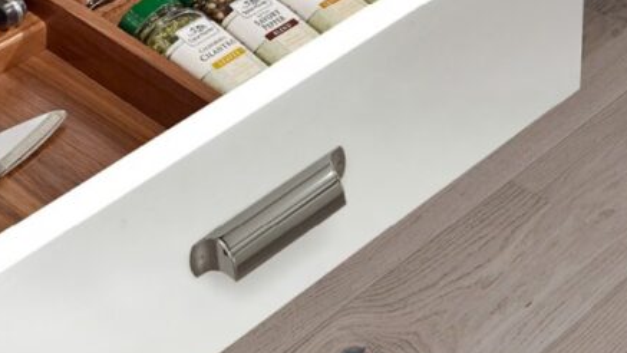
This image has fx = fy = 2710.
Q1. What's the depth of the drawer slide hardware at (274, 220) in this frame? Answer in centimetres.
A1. ~165.0 cm

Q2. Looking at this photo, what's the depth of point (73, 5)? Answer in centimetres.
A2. ~179.7 cm

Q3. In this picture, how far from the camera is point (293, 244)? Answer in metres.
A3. ~1.689 m

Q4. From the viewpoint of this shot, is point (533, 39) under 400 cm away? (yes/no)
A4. yes

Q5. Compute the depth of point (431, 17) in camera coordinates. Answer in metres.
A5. ~1.698 m

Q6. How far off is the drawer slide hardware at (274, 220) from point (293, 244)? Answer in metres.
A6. ~0.046 m

